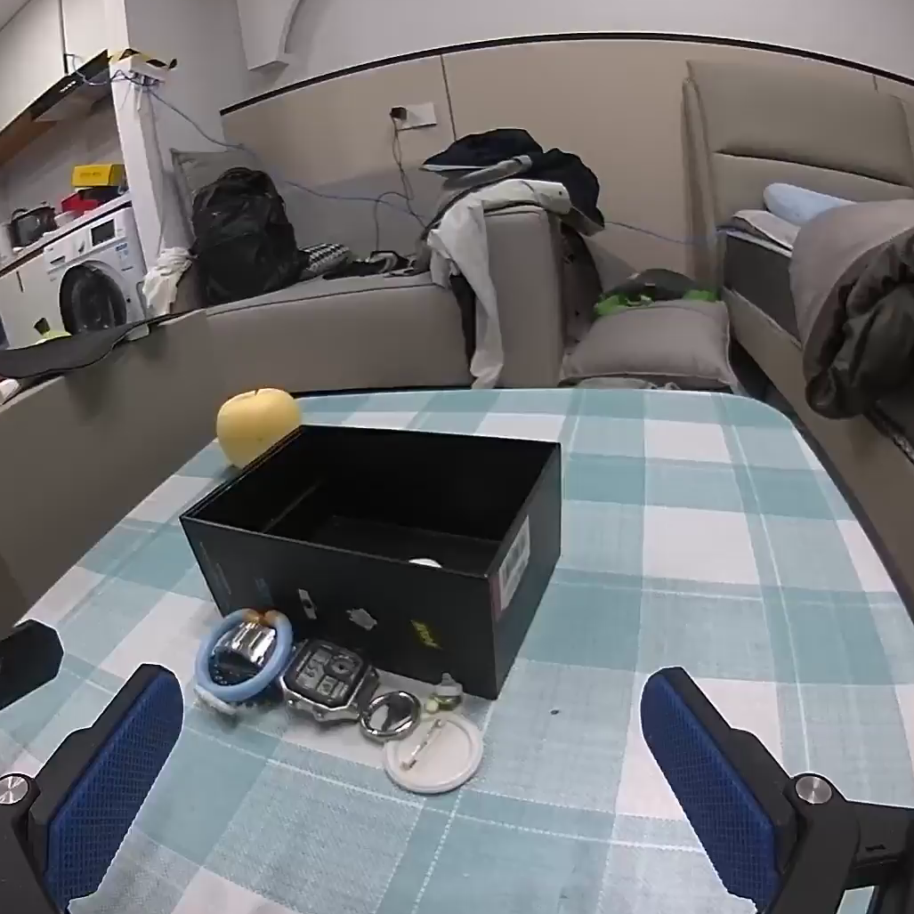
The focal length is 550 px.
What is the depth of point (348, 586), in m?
0.239
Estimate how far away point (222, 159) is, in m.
1.714
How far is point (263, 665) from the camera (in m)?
0.245
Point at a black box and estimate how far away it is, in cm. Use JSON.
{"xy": [346, 559], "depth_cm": 23.0}
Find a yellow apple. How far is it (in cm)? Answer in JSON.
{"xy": [257, 418], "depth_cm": 43.3}
